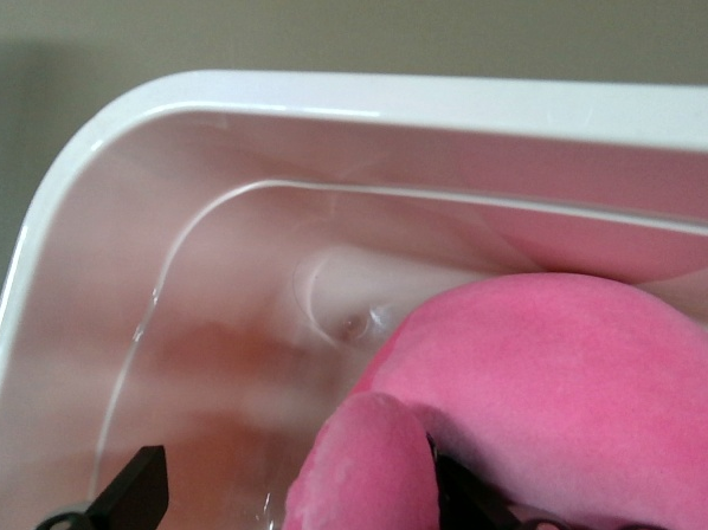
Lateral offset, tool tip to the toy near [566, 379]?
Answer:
right by 3.0 in
